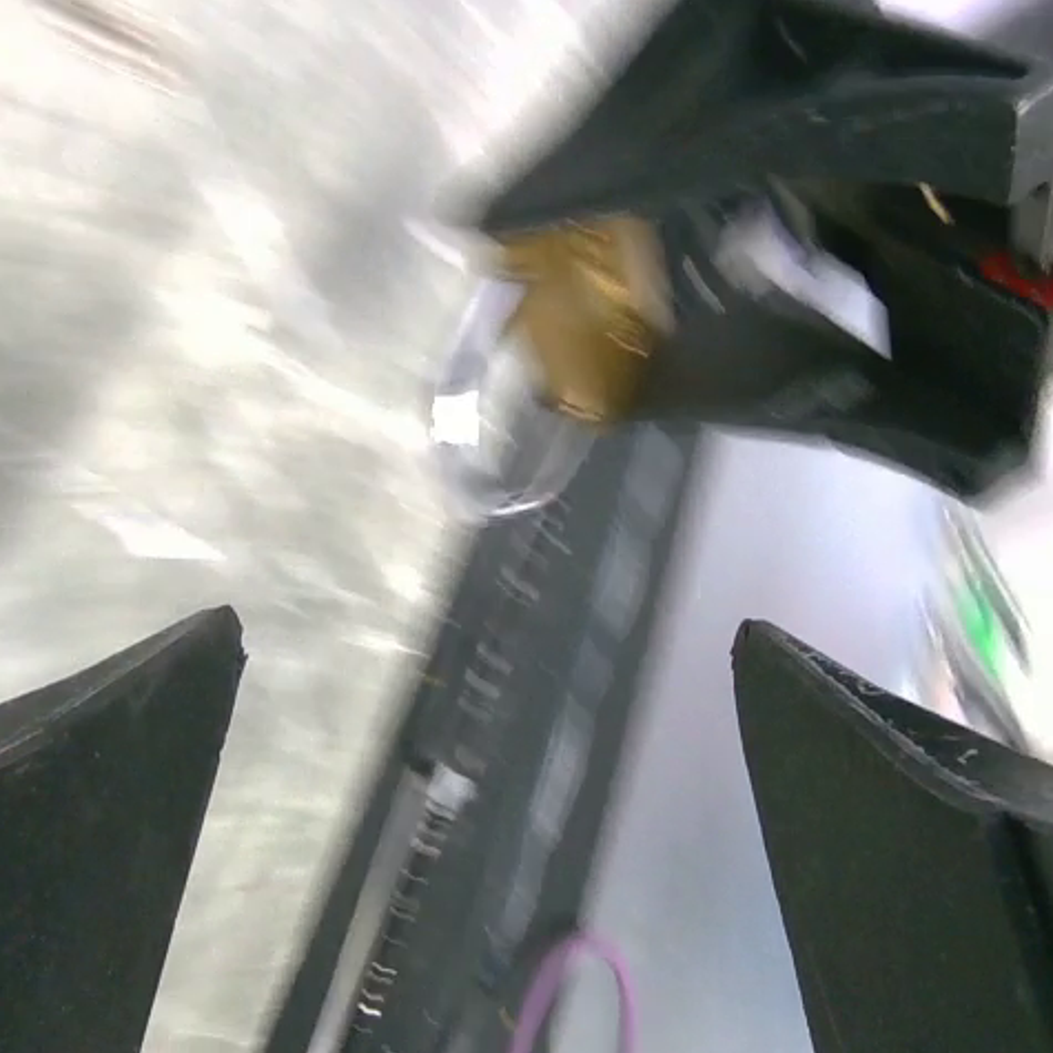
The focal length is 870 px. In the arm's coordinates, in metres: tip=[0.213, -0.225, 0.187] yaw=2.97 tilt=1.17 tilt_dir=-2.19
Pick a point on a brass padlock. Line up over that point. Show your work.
Brass padlock: at (595, 307)
Going straight down, the gripper lands at: (103, 620)
Gap right in the picture ≈ 0.066 m
Gap up in the picture ≈ 0.083 m
Picture right, in the arm's axes = (cos(yaw), sin(yaw)) = (cos(2.97), sin(2.97)) = (-0.985, 0.171)
Picture up, in the arm's axes = (-sin(yaw), cos(yaw)) = (-0.171, -0.985)
Move = gap right · picture right + gap up · picture up = 0.066 · (-0.985, 0.171) + 0.083 · (-0.171, -0.985) = (-0.079, -0.070) m
Target = tip + move = (0.213, -0.225) + (-0.079, -0.070) = (0.134, -0.295) m
Length of the move = √((-0.079)² + (-0.070)²) = 0.106 m
Lined up before moving (within 0.02 m)? 0.106 ≥ 0.02, so no
